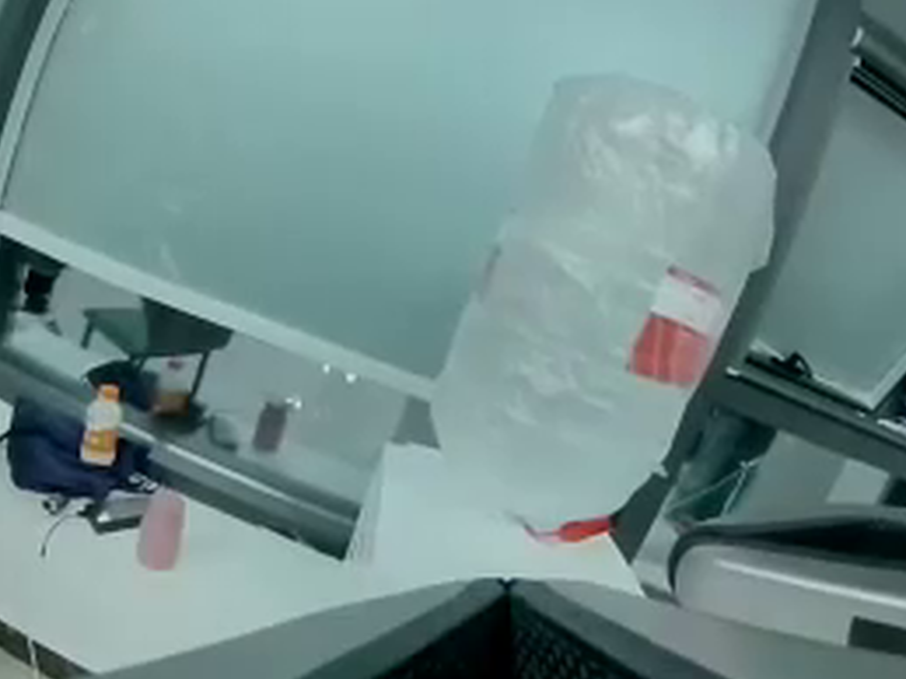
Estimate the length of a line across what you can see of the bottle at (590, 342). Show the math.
Actual size ≈ 42.3 cm
Edges: (517, 520), (690, 103)
Size in the image = √((690 - 517)² + (520 - 103)²) = 451 px
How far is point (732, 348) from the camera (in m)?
1.038
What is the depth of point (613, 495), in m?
0.502
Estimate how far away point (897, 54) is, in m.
0.968
